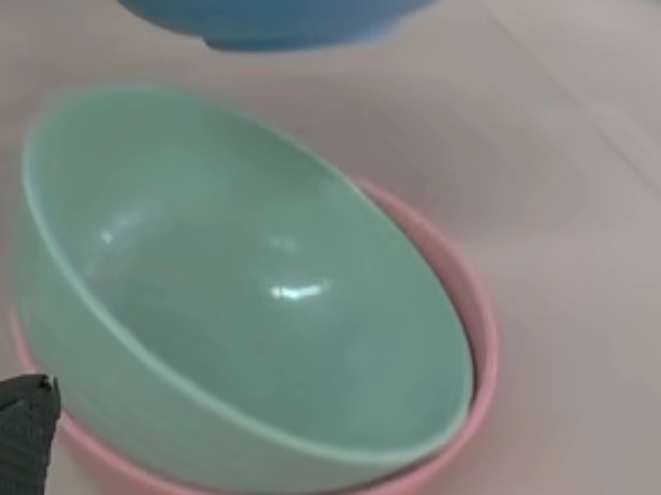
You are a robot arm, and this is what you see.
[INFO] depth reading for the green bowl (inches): 11
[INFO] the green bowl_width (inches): 5
